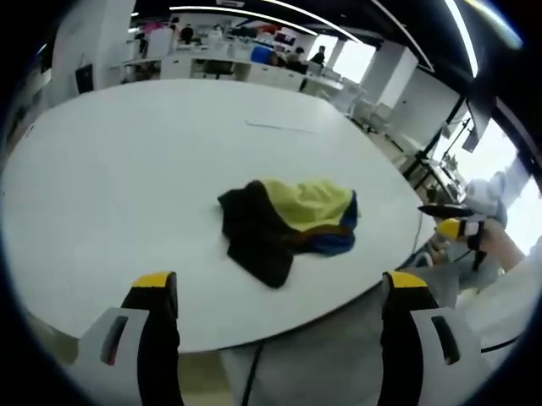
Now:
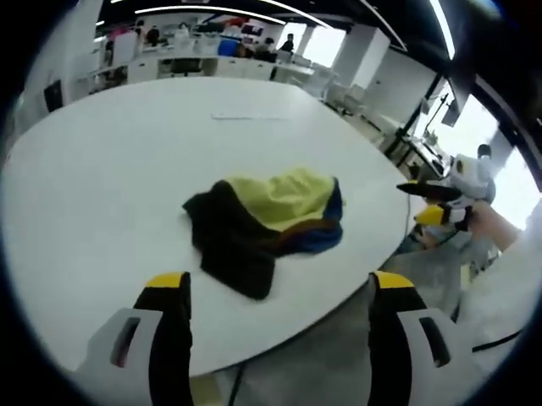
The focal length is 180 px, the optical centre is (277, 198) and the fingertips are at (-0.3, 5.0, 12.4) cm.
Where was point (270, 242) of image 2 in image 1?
[291, 240]
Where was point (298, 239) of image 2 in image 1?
[315, 241]
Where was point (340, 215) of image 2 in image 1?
[354, 224]
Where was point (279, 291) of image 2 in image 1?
[294, 283]
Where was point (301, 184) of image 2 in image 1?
[324, 193]
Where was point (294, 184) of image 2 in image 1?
[318, 192]
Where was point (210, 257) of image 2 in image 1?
[236, 246]
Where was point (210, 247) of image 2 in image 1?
[237, 237]
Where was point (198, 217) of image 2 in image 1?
[229, 211]
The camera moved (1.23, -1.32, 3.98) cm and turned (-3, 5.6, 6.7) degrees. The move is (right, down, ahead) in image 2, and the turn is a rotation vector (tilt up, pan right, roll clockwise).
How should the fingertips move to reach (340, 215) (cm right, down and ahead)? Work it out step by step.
In image 1: (354, 224)
Lens distortion: small
With the camera's turn undone = (354, 224) rotated by (3, -5.6, -6.7) degrees = (336, 206)
Shift in y = 206 - 215 = -9 px, too small to triangulate
Depth by eye ≈ 32.2 cm
Right of the camera ≈ 11.6 cm
Down from the camera ≈ 3.2 cm
From the fingertips = (right, down, depth) - fingertips = (11.6, 3.2, 32.2) - (-0.3, 5.0, 12.4) = (11.9, -1.8, 19.8) cm
Would the fingertips close on that exact spot? no
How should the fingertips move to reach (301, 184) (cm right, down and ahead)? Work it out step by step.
In image 1: (324, 193)
Lens distortion: small
With the camera's turn undone = (324, 193) rotated by (3, -5.6, -6.7) degrees = (304, 179)
Shift in y = 179 - 184 = -5 px, too small to triangulate
Depth by eye ≈ 31.7 cm
Right of the camera = (x - centre x) * depth / focal length = (301 - 277) * 31.7 / 180 = 4.2 cm
Down from the camera = (y - centre y) * depth / focal length = (184 - 198) * 31.7 / 180 = -2.5 cm
From the fingertips = (right, down, depth) - fingertips = (4.2, -2.5, 31.7) - (-0.3, 5.0, 12.4) = (4.5, -7.5, 19.3) cm
Would the fingertips close on that exact spot? no
